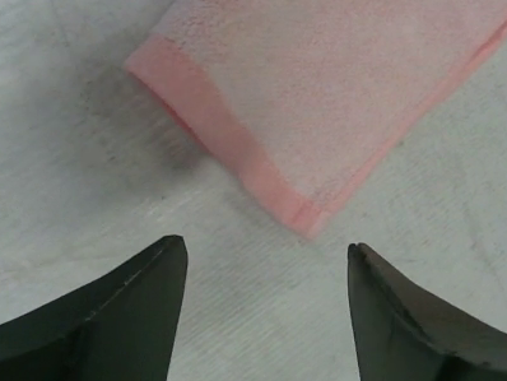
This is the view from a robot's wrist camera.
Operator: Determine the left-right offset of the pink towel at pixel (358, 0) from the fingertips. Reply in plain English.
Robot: Close to 3.7 cm to the right.
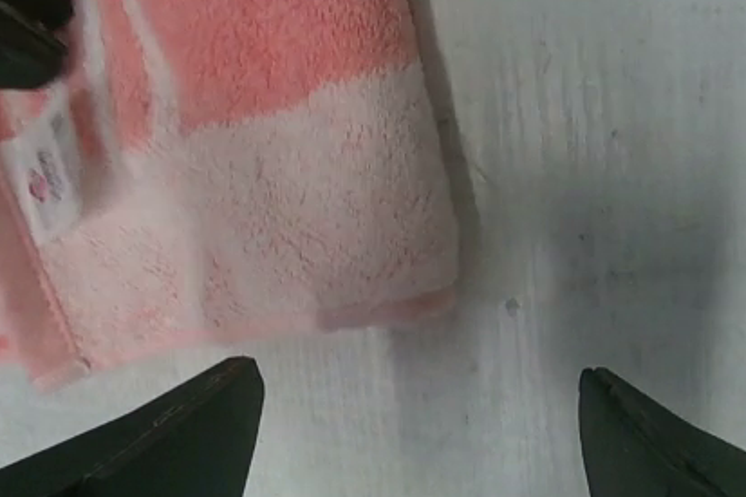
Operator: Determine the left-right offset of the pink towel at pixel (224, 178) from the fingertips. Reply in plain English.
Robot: Close to 5.4 cm to the left.
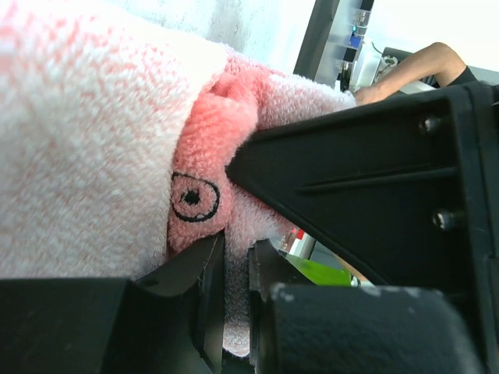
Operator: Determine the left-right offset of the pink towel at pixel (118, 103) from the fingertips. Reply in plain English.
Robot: Close to 2.7 cm to the left.
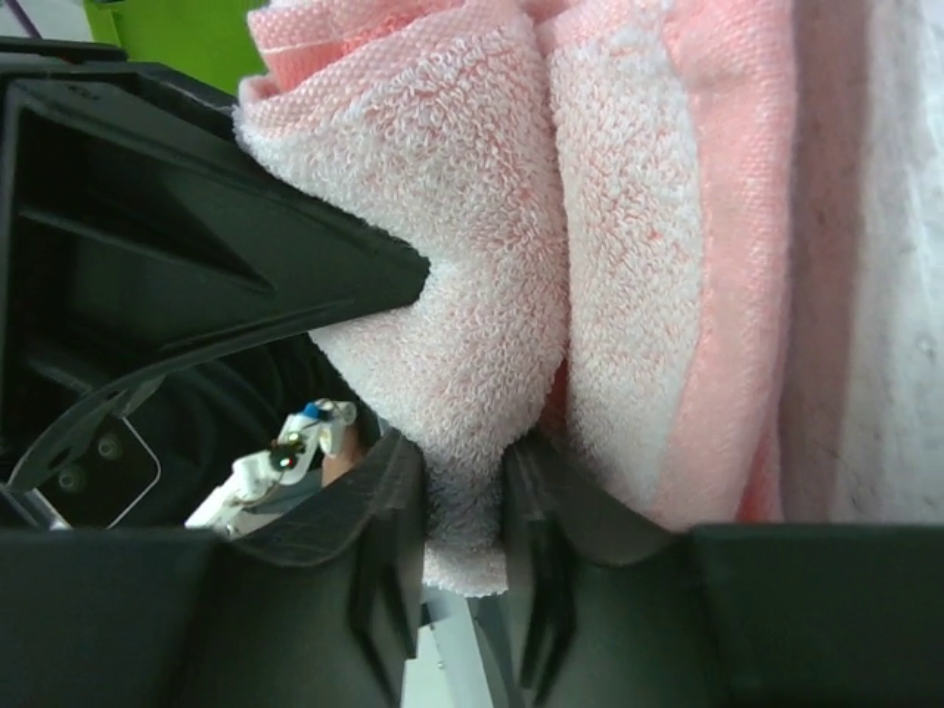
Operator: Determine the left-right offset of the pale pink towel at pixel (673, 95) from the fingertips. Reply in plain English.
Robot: Close to 3.0 cm to the right.
